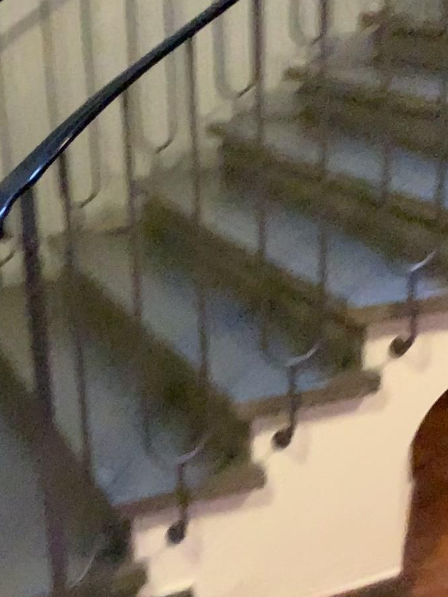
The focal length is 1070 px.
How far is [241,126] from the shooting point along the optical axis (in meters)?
3.88

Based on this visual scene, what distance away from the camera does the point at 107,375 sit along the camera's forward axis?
112 inches

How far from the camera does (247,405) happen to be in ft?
7.63

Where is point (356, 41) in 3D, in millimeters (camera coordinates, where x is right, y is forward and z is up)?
(493, 3998, 957)

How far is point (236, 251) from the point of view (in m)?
3.01

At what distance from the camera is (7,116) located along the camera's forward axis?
3762mm

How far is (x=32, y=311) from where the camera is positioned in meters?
2.35

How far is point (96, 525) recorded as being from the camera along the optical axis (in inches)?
84.9

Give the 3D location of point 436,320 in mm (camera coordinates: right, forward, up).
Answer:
(487, 2503, -52)

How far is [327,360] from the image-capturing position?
2.42 m

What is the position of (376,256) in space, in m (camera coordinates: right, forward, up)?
(0.35, 2.51, 0.10)

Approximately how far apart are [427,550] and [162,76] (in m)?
1.95

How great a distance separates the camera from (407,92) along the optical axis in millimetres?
3296
